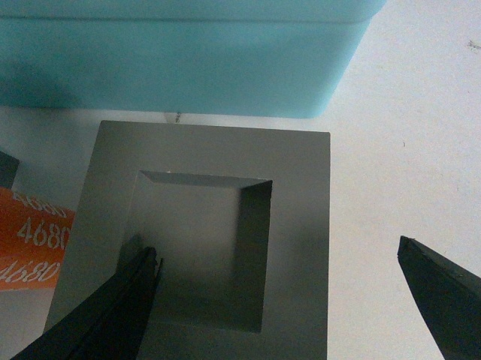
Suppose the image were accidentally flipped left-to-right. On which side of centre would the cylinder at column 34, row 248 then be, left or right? right
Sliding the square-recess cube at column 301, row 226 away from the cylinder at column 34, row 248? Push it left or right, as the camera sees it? right
